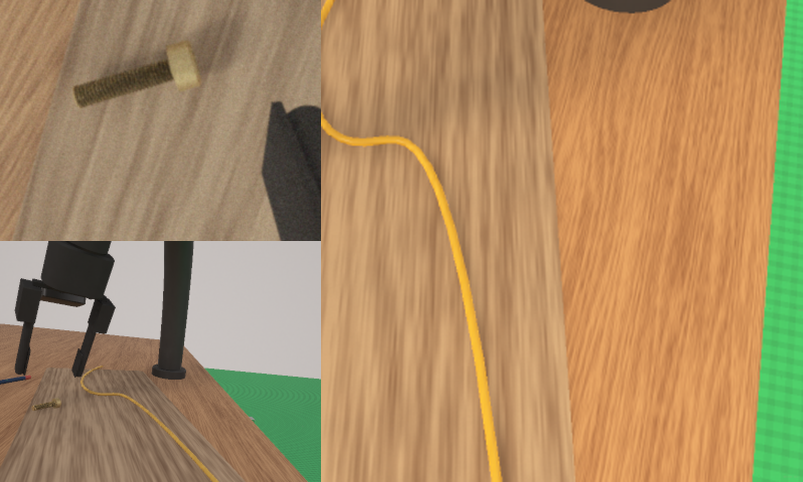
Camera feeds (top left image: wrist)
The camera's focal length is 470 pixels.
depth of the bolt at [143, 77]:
14.9 cm
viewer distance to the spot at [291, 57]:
15.4 cm
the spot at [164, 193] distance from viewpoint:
16.9 cm
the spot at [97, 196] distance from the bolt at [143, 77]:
4.9 cm
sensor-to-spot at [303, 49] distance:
15.3 cm
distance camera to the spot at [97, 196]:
17.1 cm
